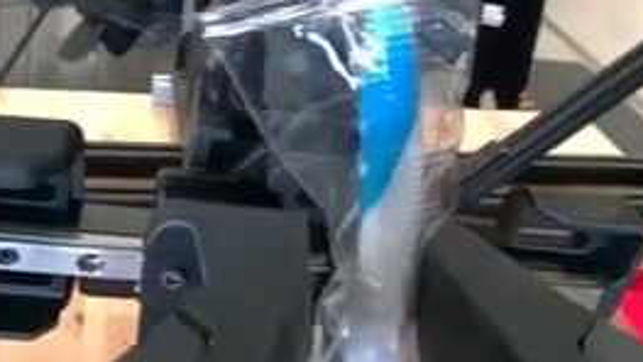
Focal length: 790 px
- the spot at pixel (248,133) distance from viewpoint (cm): 20.6
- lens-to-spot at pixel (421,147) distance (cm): 9.9
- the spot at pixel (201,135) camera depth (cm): 20.6
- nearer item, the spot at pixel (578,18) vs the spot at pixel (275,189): spot at pixel (275,189)
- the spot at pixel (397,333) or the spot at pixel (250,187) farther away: spot at pixel (250,187)
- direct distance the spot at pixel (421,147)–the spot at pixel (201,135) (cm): 11.6
